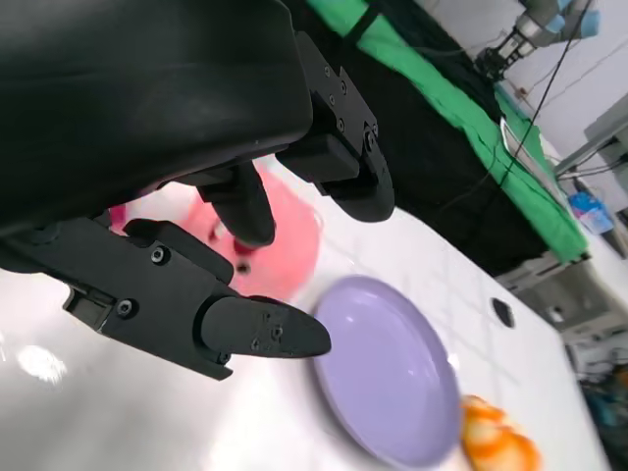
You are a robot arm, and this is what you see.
range to the surface at (579, 321) ... 1240mm
the surface at (412, 118) distance to camera ... 856mm
lens-to-surface at (65, 412) distance ... 230mm
